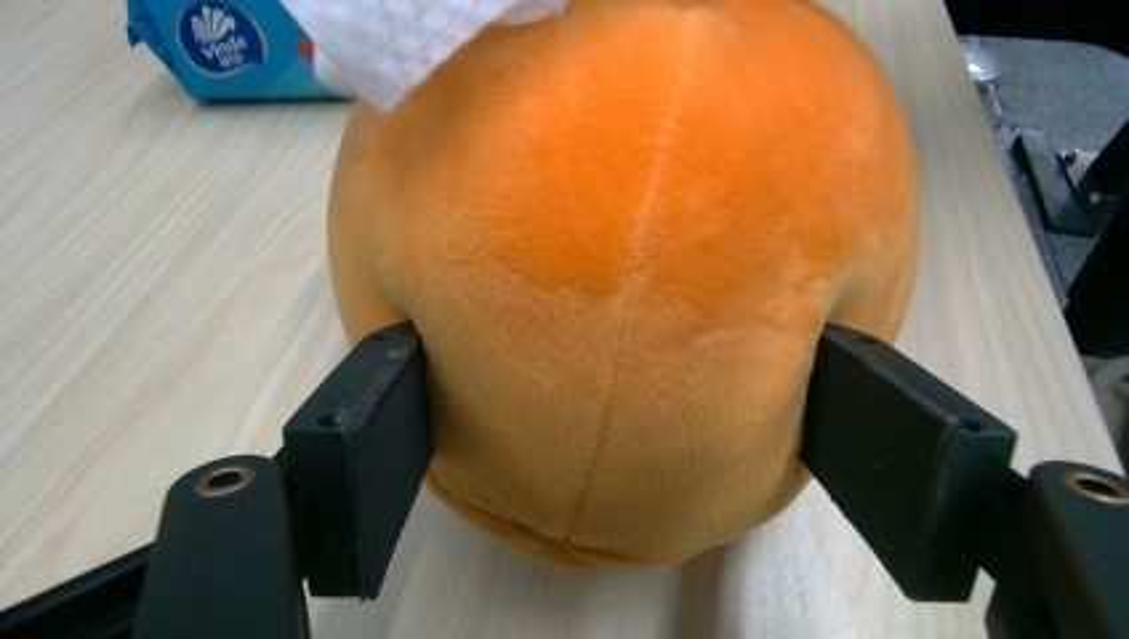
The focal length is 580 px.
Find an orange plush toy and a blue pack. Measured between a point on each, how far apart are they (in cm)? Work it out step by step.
Orange plush toy: at (627, 267), depth ~ 7.3 cm
Blue pack: at (219, 46), depth ~ 23.4 cm
Difference across the image ~ 18.2 cm
Depth difference = 23.4 - 7.3 = 16.1 cm
Total distance = sqrt(difference across the image**2 + depth difference**2) = sqrt(18.2**2 + 16.1**2) = 24.3 cm
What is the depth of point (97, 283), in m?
0.20
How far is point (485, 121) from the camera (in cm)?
7.9
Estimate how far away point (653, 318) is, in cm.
7.3
